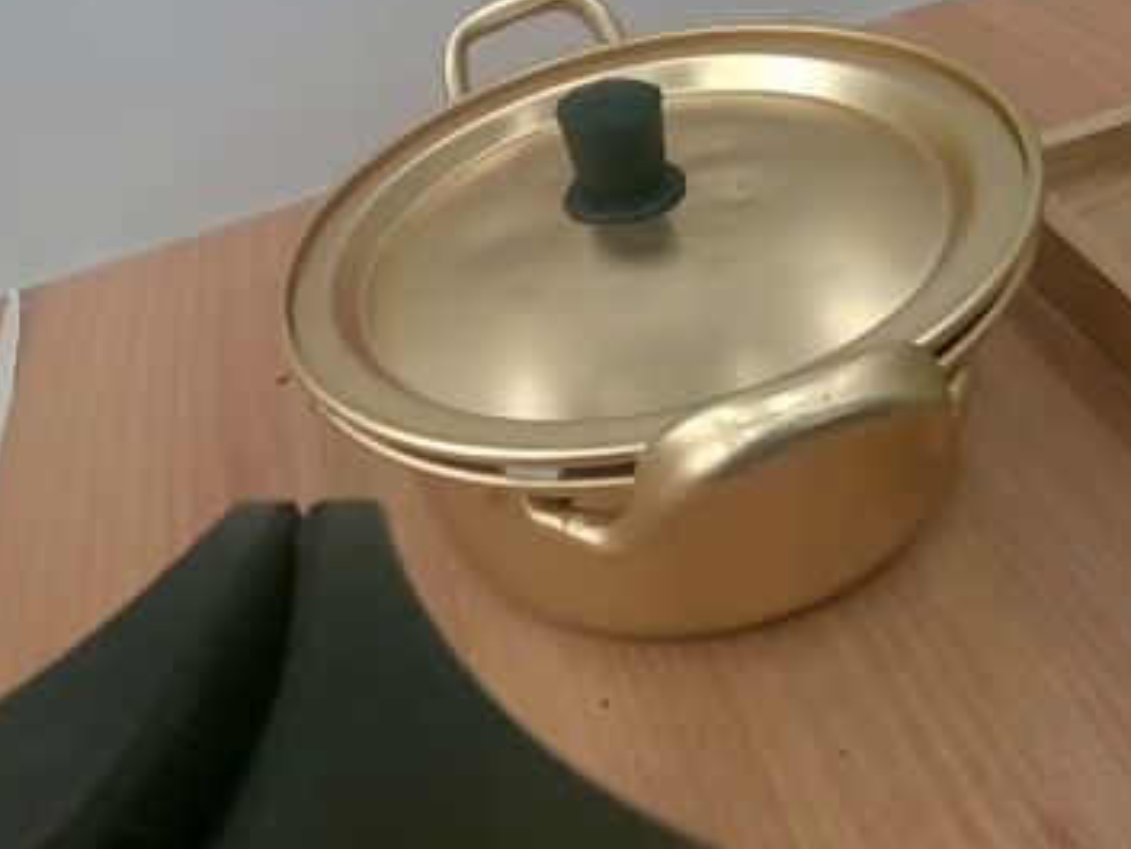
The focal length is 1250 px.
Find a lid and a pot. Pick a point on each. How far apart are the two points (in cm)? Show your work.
Lid: pixel (626, 238), depth ≈ 27.4 cm
Pot: pixel (661, 302), depth ≈ 25.5 cm
Difference in the image plane ≈ 1.5 cm
Depth difference = 27.4 - 25.5 = 1.9 cm
Distance = √(difference in the image plane² + depth difference²) = √(1.5² + 1.9²) = 2.4 cm
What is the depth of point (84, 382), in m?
0.43
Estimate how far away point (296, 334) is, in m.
0.29
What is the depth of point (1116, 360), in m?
0.30
